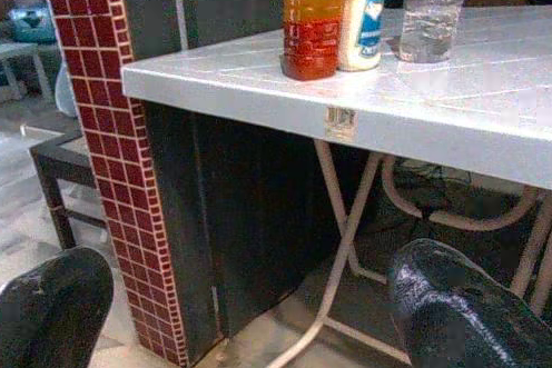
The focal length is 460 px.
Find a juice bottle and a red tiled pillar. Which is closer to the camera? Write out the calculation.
Juice bottle: at (313, 5), depth ≈ 47.8 cm
Red tiled pillar: at (88, 10), depth ≈ 69.2 cm
Comparison: 47.8 < 69.2
Closer: juice bottle
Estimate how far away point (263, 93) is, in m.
0.504
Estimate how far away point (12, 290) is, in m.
0.074
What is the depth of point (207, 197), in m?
0.923
